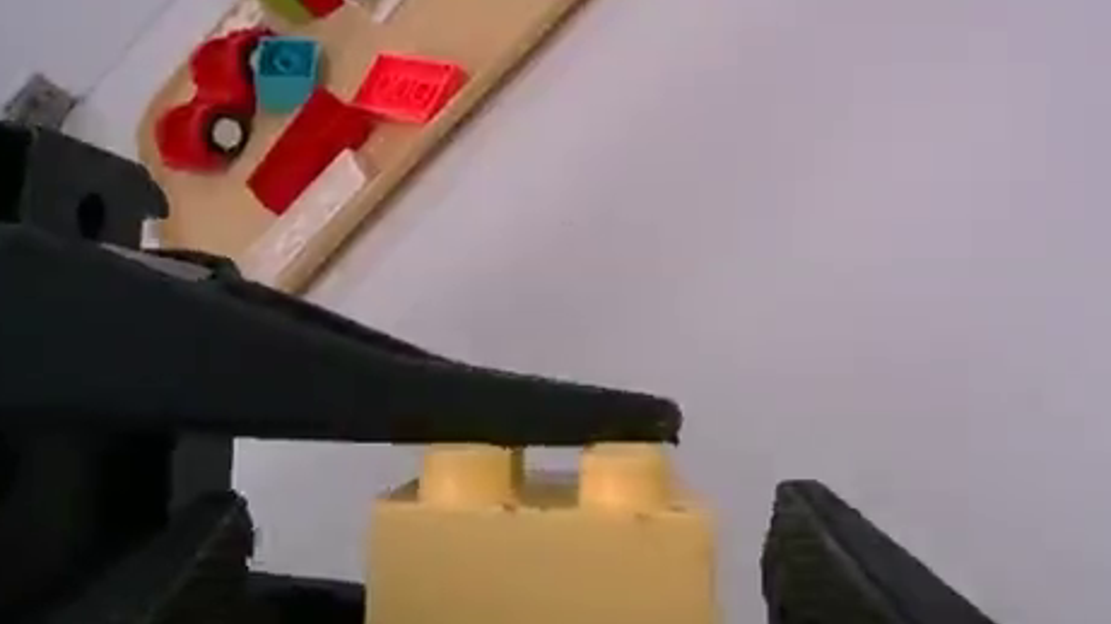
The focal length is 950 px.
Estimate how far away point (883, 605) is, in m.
0.067
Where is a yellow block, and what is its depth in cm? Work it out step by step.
Pixel: (543, 617)
Endpoints: (365, 591), (716, 591)
Size in the image = 716 - 365 = 351 px
Real size ≈ 3.3 cm
Depth = focal length · real size / size in the image = 950 · 3.3 / 351 = 8.9 cm
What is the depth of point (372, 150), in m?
0.464
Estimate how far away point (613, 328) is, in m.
0.329
